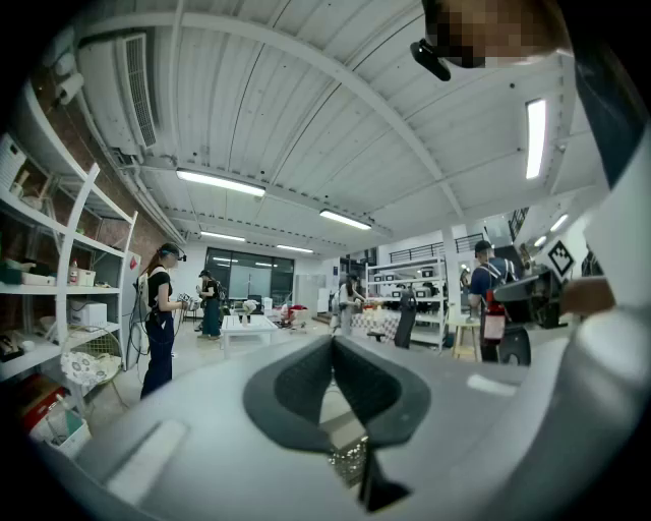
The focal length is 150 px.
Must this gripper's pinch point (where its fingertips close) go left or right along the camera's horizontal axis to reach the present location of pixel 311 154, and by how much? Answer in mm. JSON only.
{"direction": "left", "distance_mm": 224}

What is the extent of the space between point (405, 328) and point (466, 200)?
298.0 cm

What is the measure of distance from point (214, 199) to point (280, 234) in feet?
6.562

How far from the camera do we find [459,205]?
2382 millimetres

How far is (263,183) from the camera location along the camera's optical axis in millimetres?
2207

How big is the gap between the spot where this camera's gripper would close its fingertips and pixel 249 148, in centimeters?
227.4

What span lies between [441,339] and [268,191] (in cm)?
406.4

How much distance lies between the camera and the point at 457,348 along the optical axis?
1.713 metres

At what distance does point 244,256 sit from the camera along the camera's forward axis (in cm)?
464.2

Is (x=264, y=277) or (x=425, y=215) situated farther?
(x=264, y=277)

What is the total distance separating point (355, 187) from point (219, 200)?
104.73 inches

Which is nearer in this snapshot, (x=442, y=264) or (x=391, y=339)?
(x=391, y=339)

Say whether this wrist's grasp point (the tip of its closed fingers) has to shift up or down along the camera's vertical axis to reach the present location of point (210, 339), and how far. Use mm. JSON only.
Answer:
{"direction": "down", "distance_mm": 1662}

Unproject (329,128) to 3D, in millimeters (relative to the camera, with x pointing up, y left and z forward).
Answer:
(1439, -4, 1369)

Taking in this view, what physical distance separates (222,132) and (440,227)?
4385 millimetres

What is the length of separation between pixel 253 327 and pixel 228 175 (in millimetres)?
2165

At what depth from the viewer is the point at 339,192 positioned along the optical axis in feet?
8.445

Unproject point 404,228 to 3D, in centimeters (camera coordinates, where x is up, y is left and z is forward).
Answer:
(87.6, -205.9, 388.4)

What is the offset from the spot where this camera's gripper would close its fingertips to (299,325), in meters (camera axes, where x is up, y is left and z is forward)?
(-1.987, 0.924, 4.470)

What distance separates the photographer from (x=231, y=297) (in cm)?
438.6

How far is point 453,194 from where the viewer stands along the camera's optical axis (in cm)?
206.2

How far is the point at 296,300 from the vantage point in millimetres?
5109

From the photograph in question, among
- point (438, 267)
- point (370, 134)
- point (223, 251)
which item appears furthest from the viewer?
point (223, 251)

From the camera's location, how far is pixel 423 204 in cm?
271.7

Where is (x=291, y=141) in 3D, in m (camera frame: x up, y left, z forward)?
(1.400, 0.438, 1.518)

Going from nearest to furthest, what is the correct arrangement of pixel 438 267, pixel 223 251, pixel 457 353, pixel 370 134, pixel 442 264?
pixel 370 134 → pixel 457 353 → pixel 438 267 → pixel 442 264 → pixel 223 251

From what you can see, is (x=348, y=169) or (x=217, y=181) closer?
(x=217, y=181)
